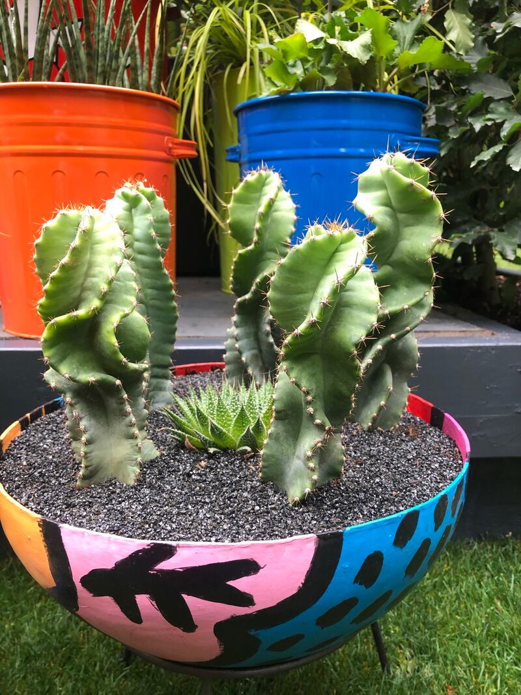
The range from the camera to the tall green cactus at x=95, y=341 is 89.6 cm.
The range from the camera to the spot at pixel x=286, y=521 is 88.1 cm.
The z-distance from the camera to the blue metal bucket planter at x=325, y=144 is 141.0 cm.
